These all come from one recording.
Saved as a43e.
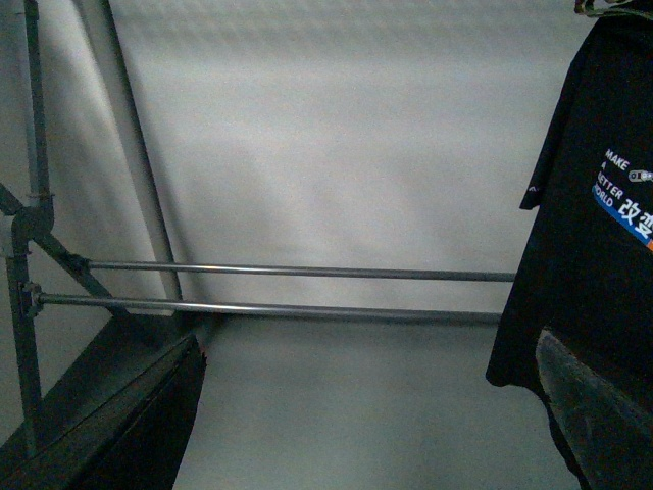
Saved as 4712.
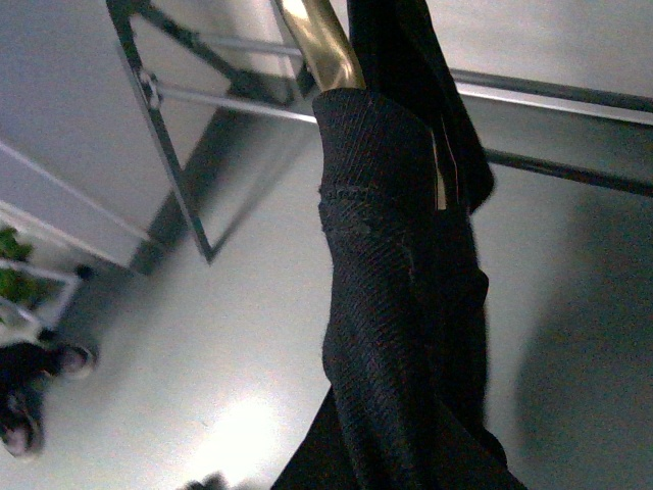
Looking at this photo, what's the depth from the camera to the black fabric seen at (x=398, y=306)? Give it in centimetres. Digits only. 6.7
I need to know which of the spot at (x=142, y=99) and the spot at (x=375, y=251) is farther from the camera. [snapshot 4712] spot at (x=142, y=99)
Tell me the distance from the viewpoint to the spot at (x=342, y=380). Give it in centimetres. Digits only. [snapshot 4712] 6.6
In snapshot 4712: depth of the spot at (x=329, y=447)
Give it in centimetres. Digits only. 6.0
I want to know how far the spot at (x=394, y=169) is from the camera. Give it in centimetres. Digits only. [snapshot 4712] 8.0
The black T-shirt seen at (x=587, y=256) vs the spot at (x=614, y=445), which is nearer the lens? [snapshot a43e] spot at (x=614, y=445)
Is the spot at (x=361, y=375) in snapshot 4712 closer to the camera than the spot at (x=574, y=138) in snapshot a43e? yes
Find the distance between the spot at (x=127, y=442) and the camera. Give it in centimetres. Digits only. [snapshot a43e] 6.9
